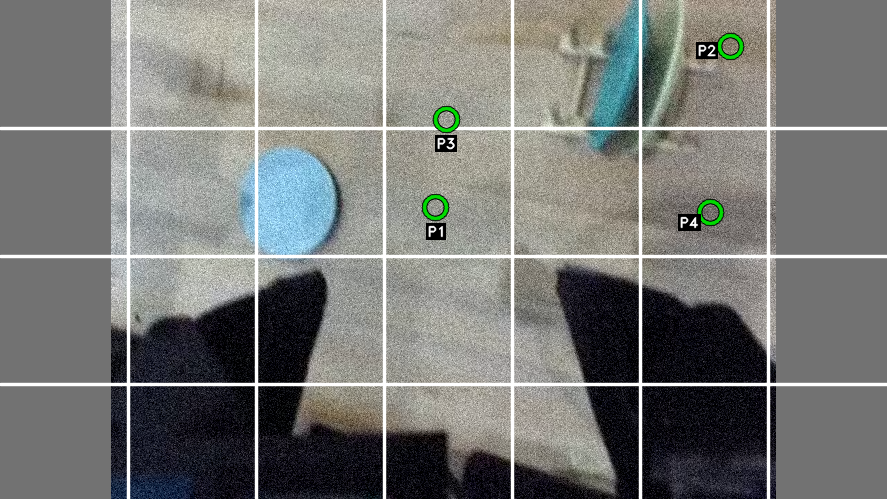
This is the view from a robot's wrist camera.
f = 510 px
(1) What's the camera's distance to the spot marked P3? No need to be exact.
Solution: Approx. 483 mm
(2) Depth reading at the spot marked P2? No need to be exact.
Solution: Approx. 416 mm
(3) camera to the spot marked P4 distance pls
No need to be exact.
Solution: Approx. 426 mm
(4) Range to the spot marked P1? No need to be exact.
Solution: Approx. 490 mm
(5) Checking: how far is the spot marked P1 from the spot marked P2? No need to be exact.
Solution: Approx. 284 mm
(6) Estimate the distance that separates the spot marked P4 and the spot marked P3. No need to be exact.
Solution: Approx. 246 mm
